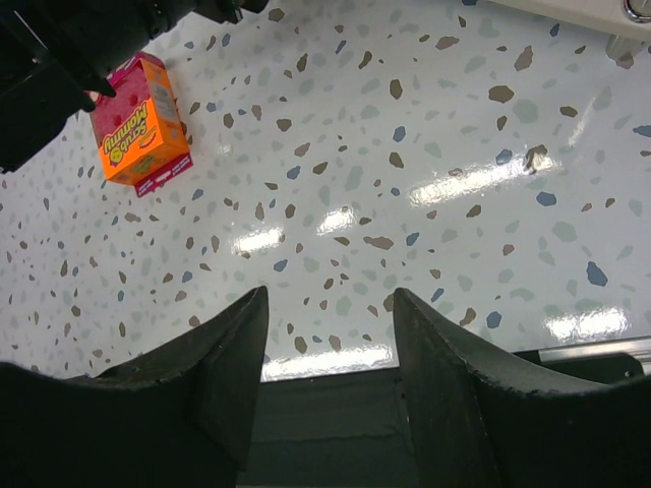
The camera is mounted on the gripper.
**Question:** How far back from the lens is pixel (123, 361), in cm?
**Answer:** roughly 53.9 centimetres

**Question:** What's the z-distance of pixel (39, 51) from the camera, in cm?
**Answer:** roughly 24.0 centimetres

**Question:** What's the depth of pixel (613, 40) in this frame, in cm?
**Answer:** roughly 31.5 centimetres

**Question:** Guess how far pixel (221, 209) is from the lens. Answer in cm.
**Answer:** roughly 47.8 centimetres

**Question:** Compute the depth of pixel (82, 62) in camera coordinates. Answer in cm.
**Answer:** roughly 26.5 centimetres

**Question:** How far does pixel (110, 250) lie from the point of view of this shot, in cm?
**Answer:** roughly 55.2 centimetres

